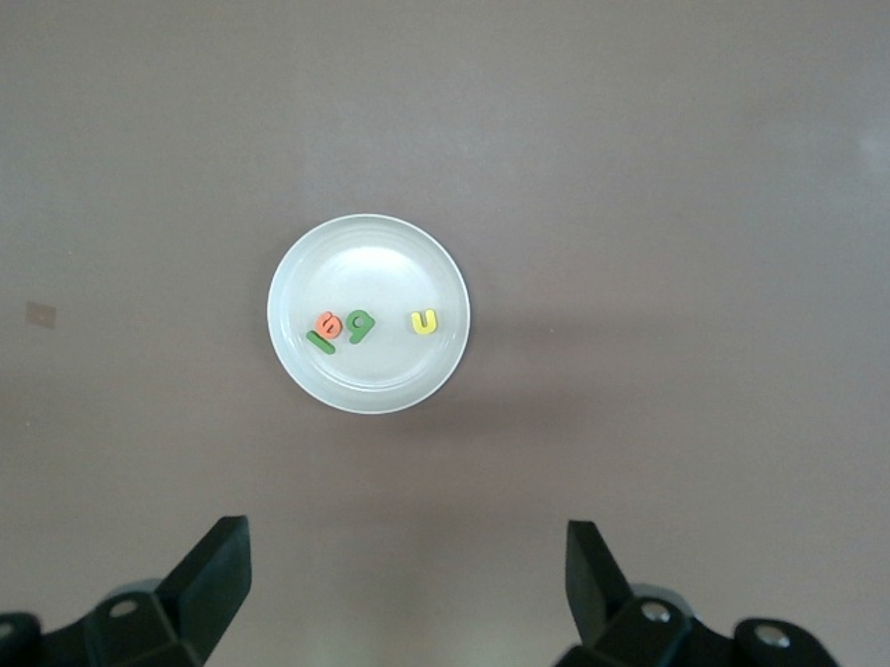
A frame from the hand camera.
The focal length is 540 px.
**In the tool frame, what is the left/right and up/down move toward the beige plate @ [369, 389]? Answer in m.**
The gripper should go 0.067 metres left and 0.041 metres down.

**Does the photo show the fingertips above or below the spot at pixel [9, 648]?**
The fingertips appear above the spot at pixel [9, 648] in the photo.

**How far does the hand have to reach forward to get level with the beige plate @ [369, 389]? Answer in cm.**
Roughly 38.7 centimetres ahead of the tips.

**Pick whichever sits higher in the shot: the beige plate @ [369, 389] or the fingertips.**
In the shot, the beige plate @ [369, 389] appears higher than the fingertips.

